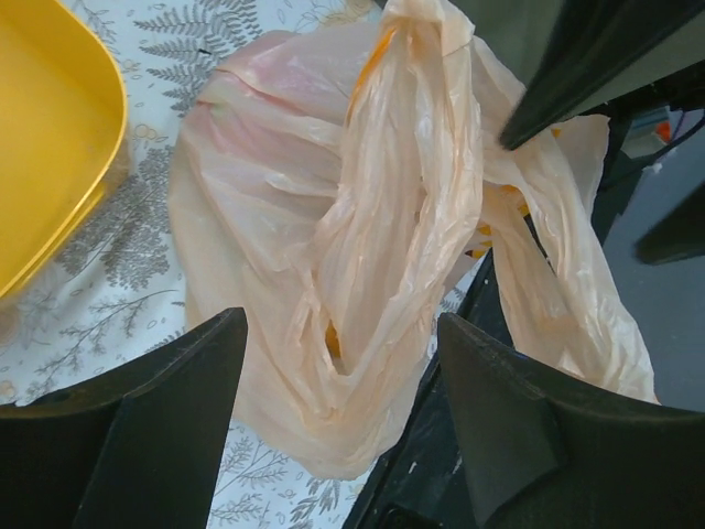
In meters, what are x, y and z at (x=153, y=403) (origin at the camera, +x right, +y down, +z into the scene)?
(-0.036, 0.025, 0.081)

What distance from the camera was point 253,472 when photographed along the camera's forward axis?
36.9 cm

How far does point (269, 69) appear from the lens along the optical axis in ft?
0.900

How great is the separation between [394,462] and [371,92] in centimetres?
35.8

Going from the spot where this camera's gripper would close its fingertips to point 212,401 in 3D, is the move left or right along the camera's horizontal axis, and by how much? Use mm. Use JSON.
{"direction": "left", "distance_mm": 34}

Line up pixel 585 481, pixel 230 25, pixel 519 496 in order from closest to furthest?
1. pixel 585 481
2. pixel 519 496
3. pixel 230 25

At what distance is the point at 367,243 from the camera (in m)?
0.174

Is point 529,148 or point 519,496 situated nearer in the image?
point 519,496

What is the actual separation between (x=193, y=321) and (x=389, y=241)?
0.224 m

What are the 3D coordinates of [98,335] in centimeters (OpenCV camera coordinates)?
(-18.9, 5.2, 33.1)

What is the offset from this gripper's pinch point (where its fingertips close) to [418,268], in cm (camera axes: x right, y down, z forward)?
(2.7, -1.8, 0.3)

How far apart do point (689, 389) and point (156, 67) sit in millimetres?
693

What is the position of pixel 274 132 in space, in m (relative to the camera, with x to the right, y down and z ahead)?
(-0.043, -0.084, 0.267)

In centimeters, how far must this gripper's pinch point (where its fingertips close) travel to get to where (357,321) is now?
3.1

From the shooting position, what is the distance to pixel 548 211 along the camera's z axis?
0.481 ft

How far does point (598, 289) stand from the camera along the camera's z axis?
13.3 centimetres

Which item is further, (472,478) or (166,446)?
(472,478)

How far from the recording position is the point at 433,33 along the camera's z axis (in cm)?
14.9

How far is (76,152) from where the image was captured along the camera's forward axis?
32.0cm

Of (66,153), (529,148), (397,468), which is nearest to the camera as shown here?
(529,148)

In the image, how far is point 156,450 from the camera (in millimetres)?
82

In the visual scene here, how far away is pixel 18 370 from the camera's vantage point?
0.314 m

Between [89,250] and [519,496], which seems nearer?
[519,496]

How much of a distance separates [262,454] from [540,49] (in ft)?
1.321

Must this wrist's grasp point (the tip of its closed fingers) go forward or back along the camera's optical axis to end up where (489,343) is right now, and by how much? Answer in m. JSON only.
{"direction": "back", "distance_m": 0.040}

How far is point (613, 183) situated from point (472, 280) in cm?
21.8

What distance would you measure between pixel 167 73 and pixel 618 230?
49.9cm
